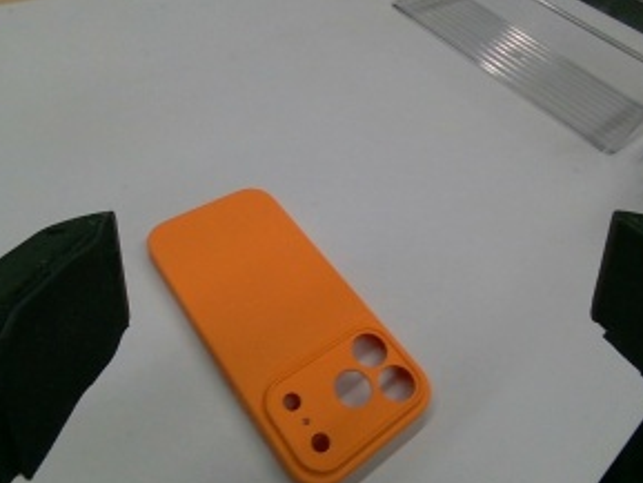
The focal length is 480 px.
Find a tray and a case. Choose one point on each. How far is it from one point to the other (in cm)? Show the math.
Tray: pixel (570, 52), depth ≈ 40.0 cm
Case: pixel (288, 323), depth ≈ 23.0 cm
Gap in the image plane ≈ 29.3 cm
Depth gap = 40.0 − 23.0 = 17.0 cm
Straight-line distance = √(gap in the image plane² + depth gap²) = √(29.3² + 17.0²) = 33.9 cm
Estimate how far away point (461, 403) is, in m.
0.23
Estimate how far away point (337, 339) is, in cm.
22.8
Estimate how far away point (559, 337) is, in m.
0.26
